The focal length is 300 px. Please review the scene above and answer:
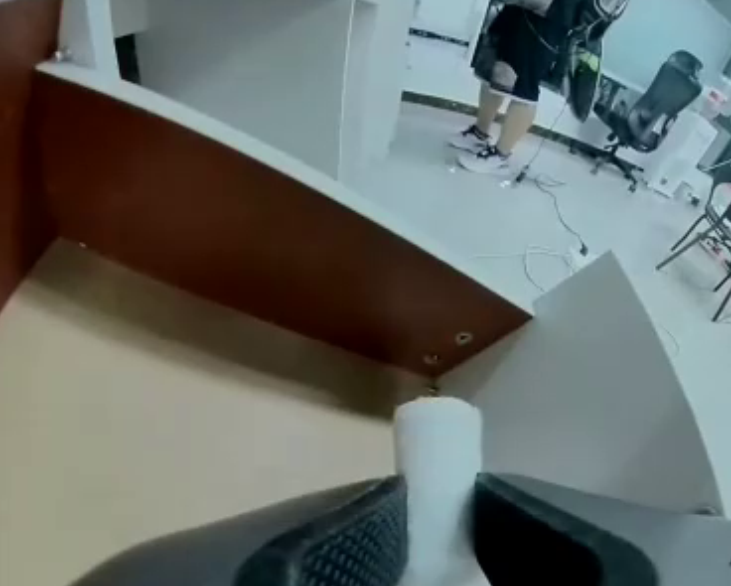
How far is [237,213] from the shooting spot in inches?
5.40

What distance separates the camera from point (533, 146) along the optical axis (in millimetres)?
2032

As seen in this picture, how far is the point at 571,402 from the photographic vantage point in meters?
0.111

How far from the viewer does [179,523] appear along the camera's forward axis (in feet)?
0.364

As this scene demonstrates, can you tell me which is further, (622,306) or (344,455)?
(344,455)

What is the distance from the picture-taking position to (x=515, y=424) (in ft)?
0.444

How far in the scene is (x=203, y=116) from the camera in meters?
0.115

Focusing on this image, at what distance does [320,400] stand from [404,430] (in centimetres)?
8.9

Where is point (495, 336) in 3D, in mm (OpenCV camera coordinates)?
(83, 27, 177)

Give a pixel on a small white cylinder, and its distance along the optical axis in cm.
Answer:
[436,439], 9.8 cm

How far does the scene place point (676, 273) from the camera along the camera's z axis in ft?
3.629

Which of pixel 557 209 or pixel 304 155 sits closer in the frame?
pixel 304 155

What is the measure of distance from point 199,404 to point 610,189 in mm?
2582

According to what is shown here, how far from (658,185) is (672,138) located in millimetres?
493

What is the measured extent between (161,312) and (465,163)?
5.301 ft

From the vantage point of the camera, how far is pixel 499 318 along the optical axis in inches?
6.56

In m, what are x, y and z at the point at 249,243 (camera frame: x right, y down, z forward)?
(-0.057, -0.025, 0.149)

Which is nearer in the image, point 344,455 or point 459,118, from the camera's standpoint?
point 344,455
